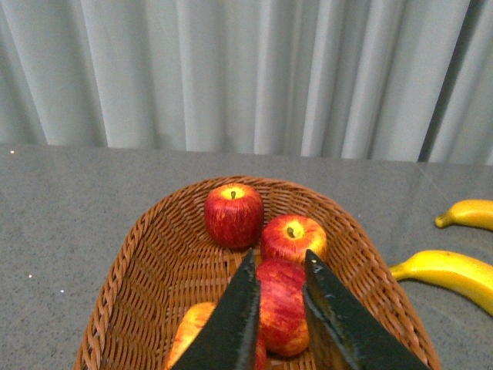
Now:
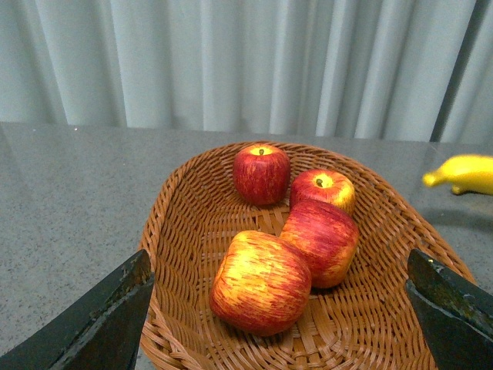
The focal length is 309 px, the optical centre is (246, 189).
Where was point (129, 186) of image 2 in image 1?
[102, 221]
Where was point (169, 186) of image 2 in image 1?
[133, 237]
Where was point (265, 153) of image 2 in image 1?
[236, 195]
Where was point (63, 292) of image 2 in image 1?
[18, 357]
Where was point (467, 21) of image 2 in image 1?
[454, 43]
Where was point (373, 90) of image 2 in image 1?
[359, 110]
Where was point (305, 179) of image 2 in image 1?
[275, 229]
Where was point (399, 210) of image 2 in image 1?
[370, 266]
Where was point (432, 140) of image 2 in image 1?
[420, 160]
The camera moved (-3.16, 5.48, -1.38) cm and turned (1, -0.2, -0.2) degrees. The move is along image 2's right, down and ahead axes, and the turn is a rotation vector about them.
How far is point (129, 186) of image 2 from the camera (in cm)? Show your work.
In image 1: (102, 221)
Lens distortion: small
With the camera's turn undone = (102, 221) rotated by (-1, 0.2, 0.2) degrees = (103, 226)
Parallax in y = 226 - 186 = 40 px
Pixels from centre = 226 - 189 = 37 px
Depth = (focal length * move down - pixels from centre * move ahead) / parallax = (309 * 5.48 - 37 * (-1.38)) / 40 = (1693.32 - (-51.06)) / 40 = 1744.38 / 40 = 43.6 cm
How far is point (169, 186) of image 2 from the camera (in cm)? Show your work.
In image 1: (133, 237)
Lens distortion: small
With the camera's turn undone = (133, 237) rotated by (-1, 0.2, 0.2) degrees = (134, 242)
Parallax in y = 242 - 186 = 56 px
Pixels from centre = 242 - 189 = 53 px
Depth = (focal length * move down - pixels from centre * move ahead) / parallax = (309 * 5.48 - 53 * (-1.38)) / 56 = (1693.32 - (-73.14)) / 56 = 1766.46 / 56 = 31.5 cm
